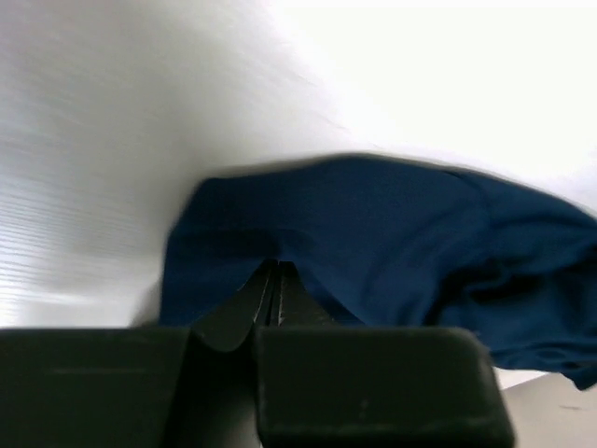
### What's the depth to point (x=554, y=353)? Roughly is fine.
0.26 m

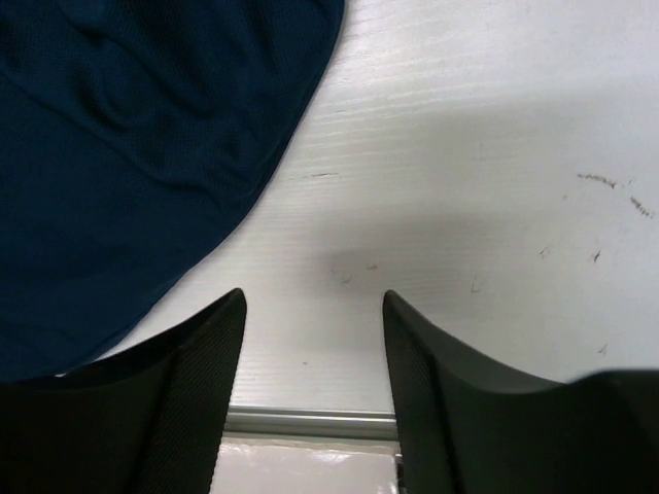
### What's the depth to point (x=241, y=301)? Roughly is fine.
0.14 m

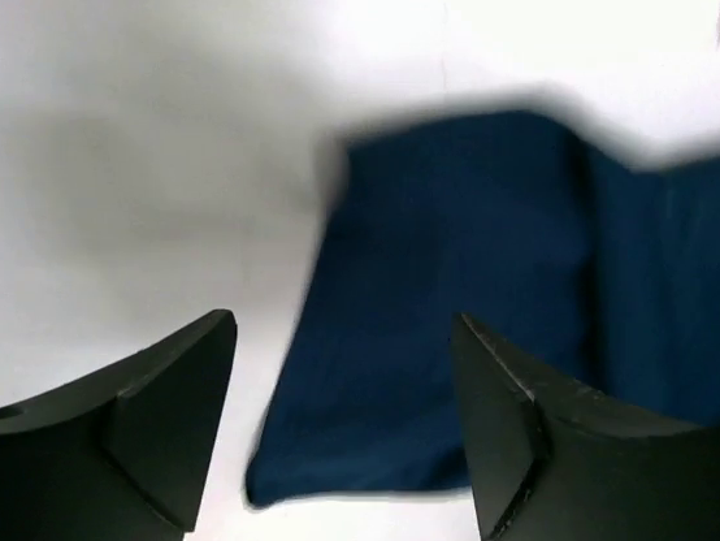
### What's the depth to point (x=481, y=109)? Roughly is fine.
0.18 m

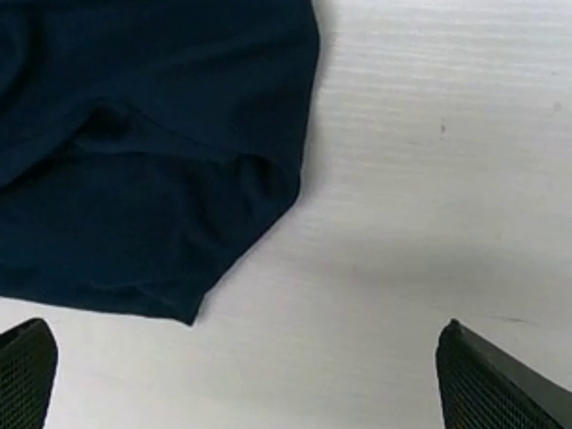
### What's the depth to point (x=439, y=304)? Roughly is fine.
0.28 m

